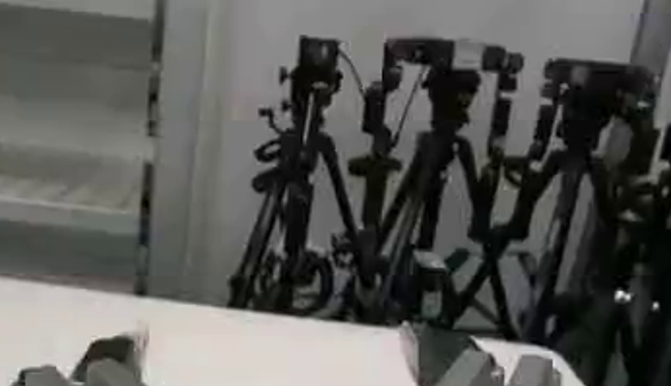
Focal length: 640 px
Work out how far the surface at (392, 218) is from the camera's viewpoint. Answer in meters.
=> Depth: 1.278 m.
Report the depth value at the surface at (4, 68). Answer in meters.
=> Its depth is about 1.353 m.
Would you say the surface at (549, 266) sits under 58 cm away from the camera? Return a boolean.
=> false
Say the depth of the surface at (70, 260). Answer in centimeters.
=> The surface at (70, 260) sits about 142.7 cm away.
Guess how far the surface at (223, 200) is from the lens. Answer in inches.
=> Around 63.1 in.
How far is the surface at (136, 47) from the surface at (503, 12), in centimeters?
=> Somewhere around 88.4 cm.
